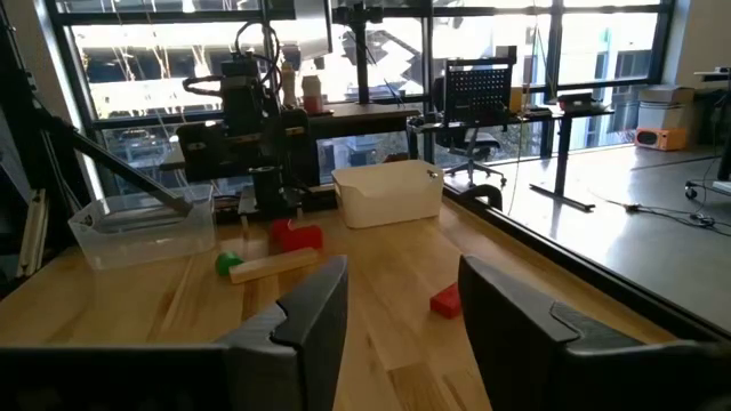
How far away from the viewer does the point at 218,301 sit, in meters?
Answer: 0.46 meters.
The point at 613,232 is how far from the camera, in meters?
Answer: 2.67 meters.
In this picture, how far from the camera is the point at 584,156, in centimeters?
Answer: 464 centimeters.
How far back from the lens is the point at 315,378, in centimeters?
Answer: 7 centimeters.
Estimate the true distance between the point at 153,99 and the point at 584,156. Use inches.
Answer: 187 inches.
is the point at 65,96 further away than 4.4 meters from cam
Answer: No.
